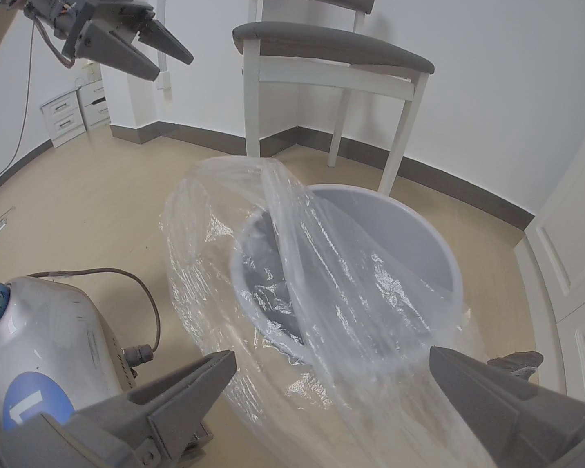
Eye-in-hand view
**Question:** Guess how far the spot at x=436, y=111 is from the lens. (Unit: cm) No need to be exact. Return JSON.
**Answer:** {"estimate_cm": 62}

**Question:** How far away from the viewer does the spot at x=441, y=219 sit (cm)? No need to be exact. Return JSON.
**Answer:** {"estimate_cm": 63}

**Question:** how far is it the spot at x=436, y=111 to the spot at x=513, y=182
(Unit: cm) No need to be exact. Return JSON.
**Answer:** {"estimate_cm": 43}

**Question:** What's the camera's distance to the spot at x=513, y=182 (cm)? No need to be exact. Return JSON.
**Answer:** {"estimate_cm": 56}

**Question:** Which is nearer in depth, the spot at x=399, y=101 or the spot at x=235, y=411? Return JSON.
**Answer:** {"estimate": "spot at x=235, y=411"}

